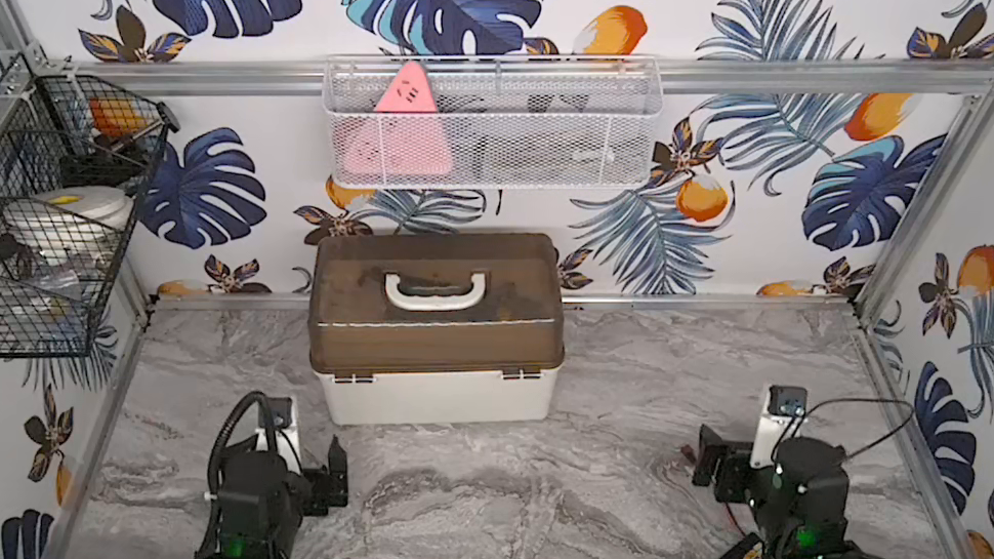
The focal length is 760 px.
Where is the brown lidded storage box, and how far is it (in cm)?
(437, 336), 95.5 cm
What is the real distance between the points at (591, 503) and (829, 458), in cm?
35.8
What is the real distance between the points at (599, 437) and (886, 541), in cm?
38.4
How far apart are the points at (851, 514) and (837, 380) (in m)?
0.238
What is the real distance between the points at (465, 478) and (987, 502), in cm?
67.8
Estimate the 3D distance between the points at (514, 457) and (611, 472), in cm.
13.2
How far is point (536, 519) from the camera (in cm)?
99.5
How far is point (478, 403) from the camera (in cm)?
104.7
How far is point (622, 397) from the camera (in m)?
1.117
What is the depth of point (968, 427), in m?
1.034
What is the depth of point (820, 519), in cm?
70.6
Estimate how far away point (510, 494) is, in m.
1.016
